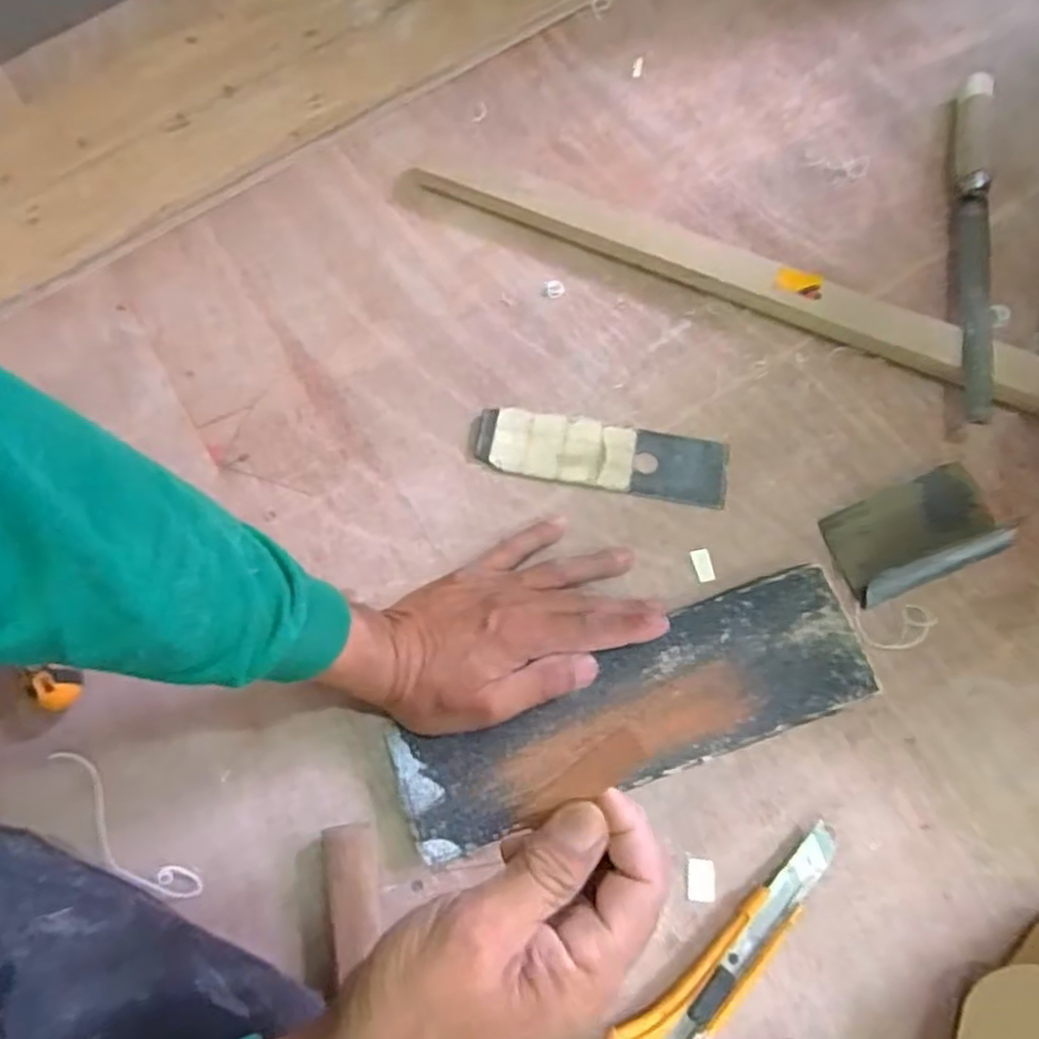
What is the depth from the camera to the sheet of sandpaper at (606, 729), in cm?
46.4
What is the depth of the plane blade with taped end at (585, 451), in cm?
53.2
